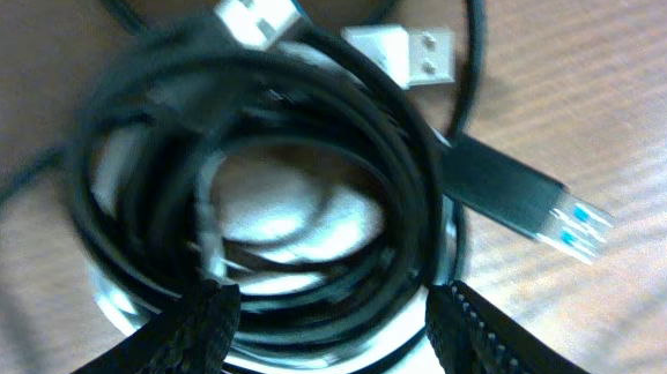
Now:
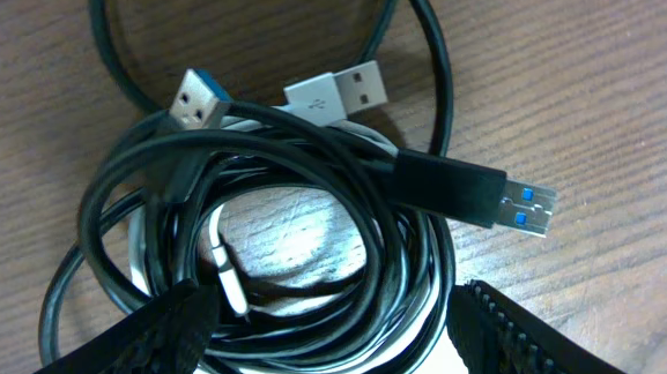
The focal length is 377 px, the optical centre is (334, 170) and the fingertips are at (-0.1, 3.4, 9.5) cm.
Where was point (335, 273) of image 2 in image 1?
[321, 250]
